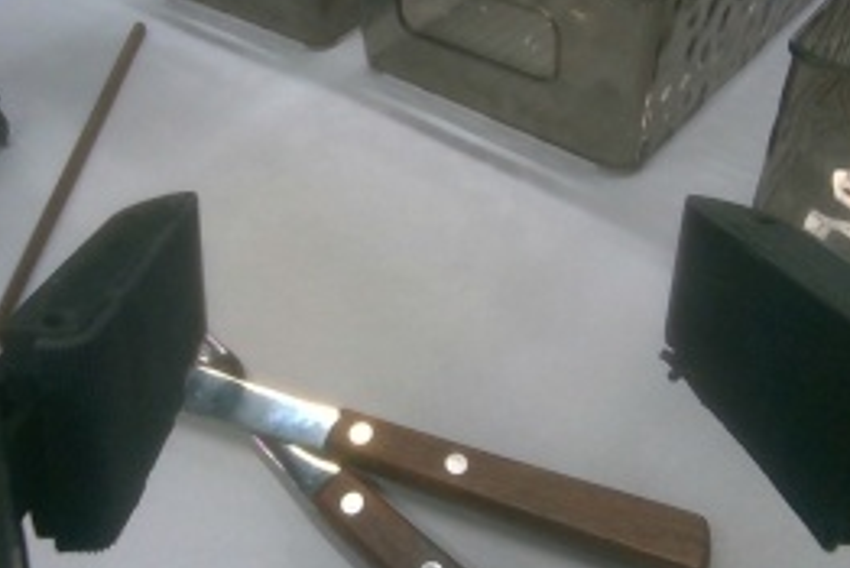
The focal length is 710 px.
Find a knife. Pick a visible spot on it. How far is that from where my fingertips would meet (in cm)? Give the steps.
Where the fingertips would meet: pixel (428, 229), depth ≈ 11.2 cm
Knife: pixel (647, 533), depth ≈ 16.7 cm
Forward = object depth − fingertip depth = 16.7 − 11.2 = 5.5 cm
Right of the fingertips ≈ 5.7 cm
Down from the fingertips ≈ 7.6 cm
Total distance = √(forward² + right² + down²) = √(5.5² + 5.7² + 7.6²) = 11.0 cm
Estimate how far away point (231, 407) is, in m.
0.218
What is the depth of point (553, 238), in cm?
25.6
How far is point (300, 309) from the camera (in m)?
0.246
